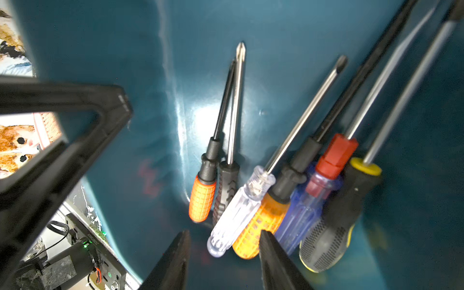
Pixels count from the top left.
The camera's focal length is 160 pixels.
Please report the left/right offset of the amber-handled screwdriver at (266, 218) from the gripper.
27 millimetres to the right

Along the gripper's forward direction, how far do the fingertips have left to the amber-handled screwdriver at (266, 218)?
Around 16 millimetres

